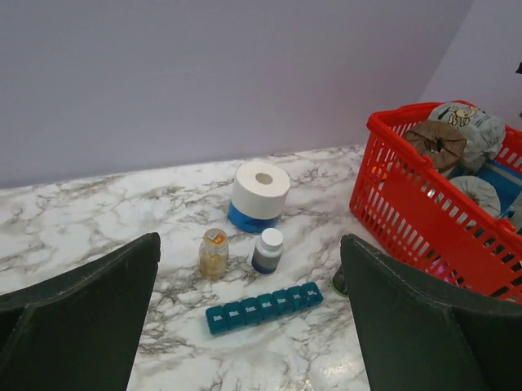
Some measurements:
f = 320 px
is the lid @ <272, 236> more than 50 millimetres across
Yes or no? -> no
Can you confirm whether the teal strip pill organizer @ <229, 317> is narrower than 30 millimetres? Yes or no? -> no
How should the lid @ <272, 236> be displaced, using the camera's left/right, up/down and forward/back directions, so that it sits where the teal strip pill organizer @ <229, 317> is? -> left: 70 millimetres / down: 123 millimetres / back: 48 millimetres
